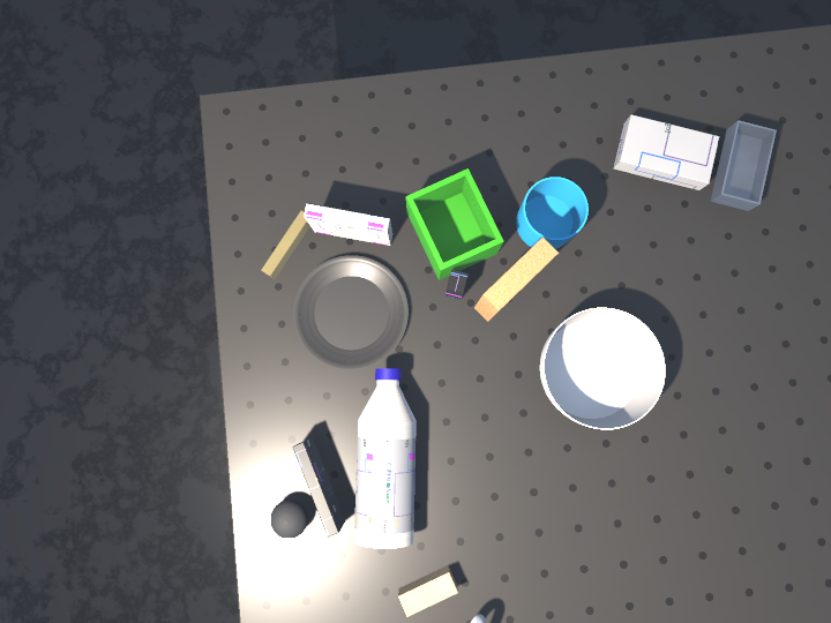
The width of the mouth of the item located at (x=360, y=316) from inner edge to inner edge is 5.1 in.
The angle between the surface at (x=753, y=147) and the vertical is 90 degrees.
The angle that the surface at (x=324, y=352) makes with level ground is 22 degrees.
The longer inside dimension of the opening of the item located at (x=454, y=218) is 3.2 in.
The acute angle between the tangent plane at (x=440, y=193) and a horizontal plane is 89 degrees.
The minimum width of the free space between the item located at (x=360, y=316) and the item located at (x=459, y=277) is 1.8 in.
